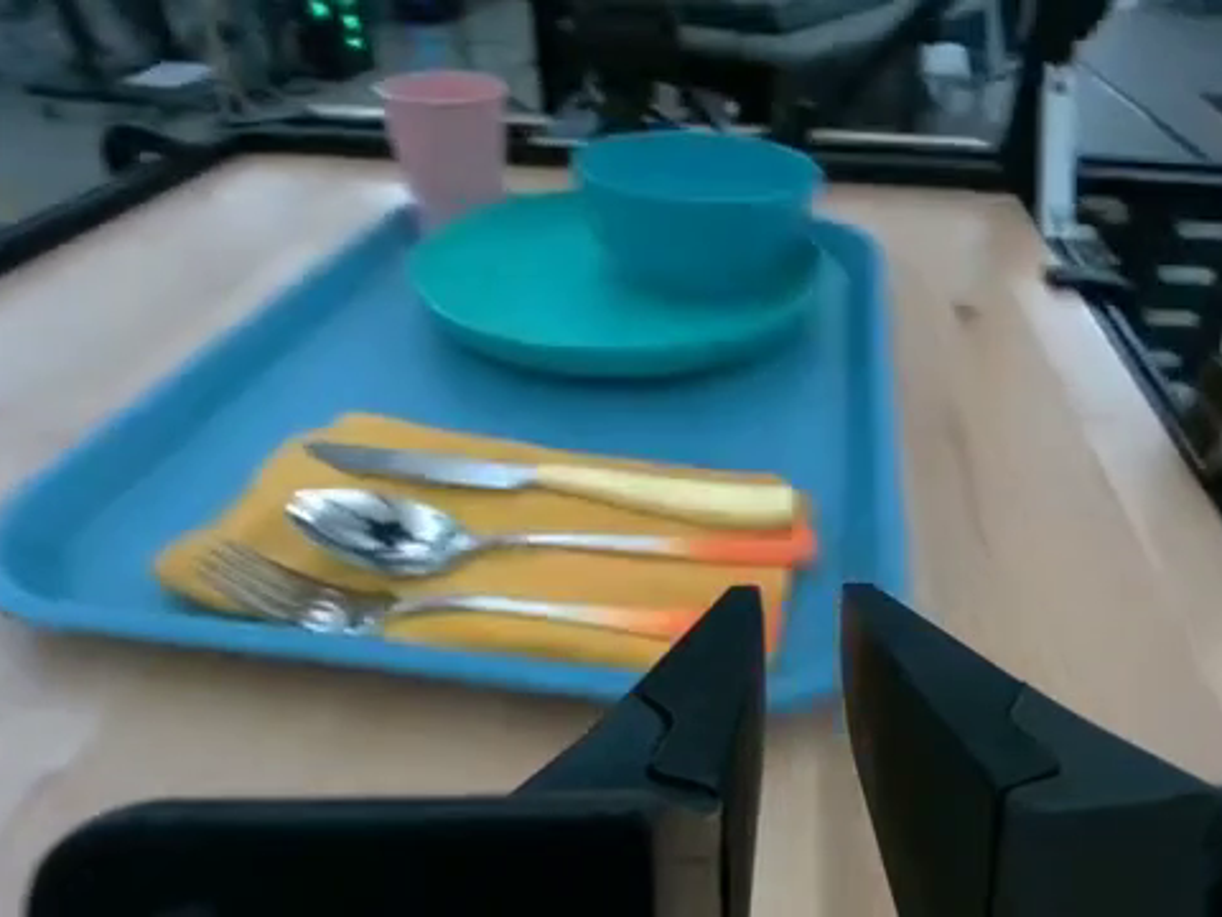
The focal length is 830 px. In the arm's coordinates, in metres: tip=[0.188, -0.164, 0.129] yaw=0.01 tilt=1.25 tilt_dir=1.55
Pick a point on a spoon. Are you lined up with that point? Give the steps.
Spoon: at (408, 531)
Where the gripper would land if lowered vertically: below the image
Offset right in the image ≈ -0.119 m
Offset up in the image ≈ 0.158 m
Image right, in the arm's axes = (cos(yaw), sin(yaw)) = (cos(0.01), sin(0.01)) = (1.000, 0.010)
Image up, in the arm's axes = (-sin(yaw), cos(yaw)) = (-0.010, 1.000)
Move = offset right × image right + offset up × image up = -0.119 × (1.000, 0.010) + 0.158 × (-0.010, 1.000) = (-0.121, 0.157) m
Goal = tip + move = (0.188, -0.164) + (-0.121, 0.157) = (0.067, -0.007) m
Distance to move = √((-0.121)² + 0.157²) = 0.198 m
Lined up (within 0.02 m)? 0.198 ≥ 0.02, so no
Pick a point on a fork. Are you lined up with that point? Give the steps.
Fork: at (304, 604)
Where the gripper would land if lowered vertically: below the image
Offset right in the image ≈ -0.149 m
Offset up in the image ≈ 0.126 m
Image right, in the arm's axes = (cos(yaw), sin(yaw)) = (cos(0.01), sin(0.01)) = (1.000, 0.010)
Image up, in the arm's axes = (-sin(yaw), cos(yaw)) = (-0.010, 1.000)
Move = offset right × image right + offset up × image up = -0.149 × (1.000, 0.010) + 0.126 × (-0.010, 1.000) = (-0.150, 0.125) m
Goal = tip + move = (0.188, -0.164) + (-0.150, 0.125) = (0.038, -0.039) m
Distance to move = √((-0.150)² + 0.125²) = 0.195 m
Lined up (within 0.02 m)? 0.195 ≥ 0.02, so no
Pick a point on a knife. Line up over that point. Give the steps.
Knife: at (558, 477)
Where the gripper would land if lowered vertically: below the image
Offset right in the image ≈ -0.068 m
Offset up in the image ≈ 0.201 m
Image right, in the arm's axes = (cos(yaw), sin(yaw)) = (cos(0.01), sin(0.01)) = (1.000, 0.010)
Image up, in the arm's axes = (-sin(yaw), cos(yaw)) = (-0.010, 1.000)
Move = offset right × image right + offset up × image up = -0.068 × (1.000, 0.010) + 0.201 × (-0.010, 1.000) = (-0.070, 0.200) m
Goal = tip + move = (0.188, -0.164) + (-0.070, 0.200) = (0.118, 0.036) m
Distance to move = √((-0.070)² + 0.200²) = 0.212 m
Lined up already (within 0.02 m)? 0.212 ≥ 0.02, so no
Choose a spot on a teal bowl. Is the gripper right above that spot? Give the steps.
Teal bowl: at (698, 207)
Where the gripper would land if lowered vertically: below the image
Offset right in the image ≈ -0.013 m
Offset up in the image ≈ 0.360 m
Image right, in the arm's axes = (cos(yaw), sin(yaw)) = (cos(0.01), sin(0.01)) = (1.000, 0.010)
Image up, in the arm's axes = (-sin(yaw), cos(yaw)) = (-0.010, 1.000)
Move = offset right × image right + offset up × image up = -0.013 × (1.000, 0.010) + 0.360 × (-0.010, 1.000) = (-0.017, 0.360) m
Goal = tip + move = (0.188, -0.164) + (-0.017, 0.360) = (0.171, 0.196) m
Distance to move = √((-0.017)² + 0.360²) = 0.360 m
Lined up (within 0.02 m)? 0.360 ≥ 0.02, so no
